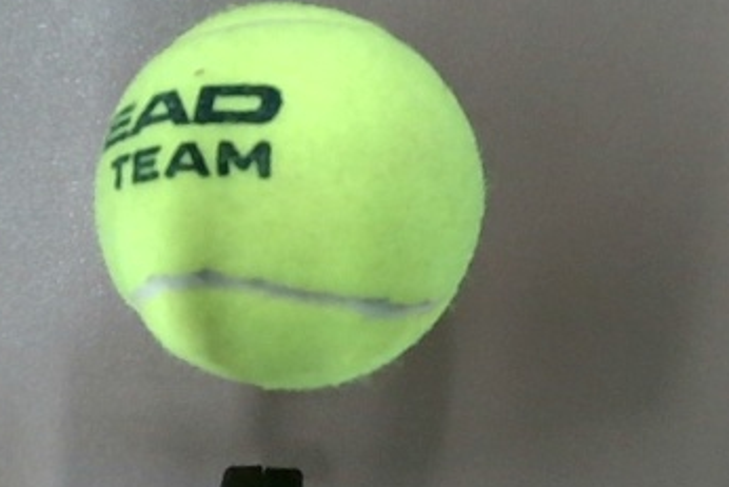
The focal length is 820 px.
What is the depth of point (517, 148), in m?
0.174
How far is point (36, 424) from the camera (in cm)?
17.4
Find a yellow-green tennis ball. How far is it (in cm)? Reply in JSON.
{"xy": [289, 176], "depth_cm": 11.3}
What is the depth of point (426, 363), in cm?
17.7
